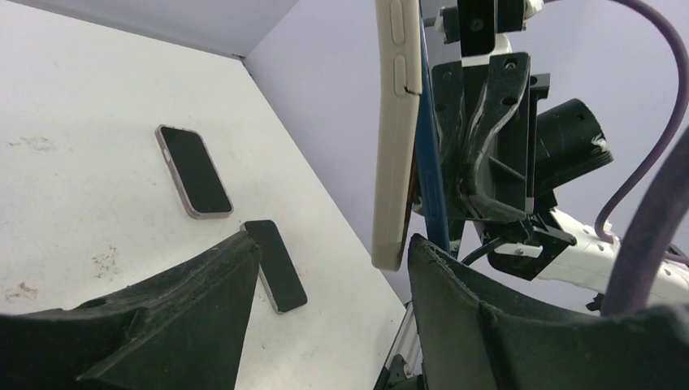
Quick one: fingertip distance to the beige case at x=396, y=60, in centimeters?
Roughly 7.7 centimeters.
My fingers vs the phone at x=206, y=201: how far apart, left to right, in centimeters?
18.6 centimeters to the left.
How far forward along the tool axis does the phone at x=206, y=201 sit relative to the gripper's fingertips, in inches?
Roughly 8.8 inches.
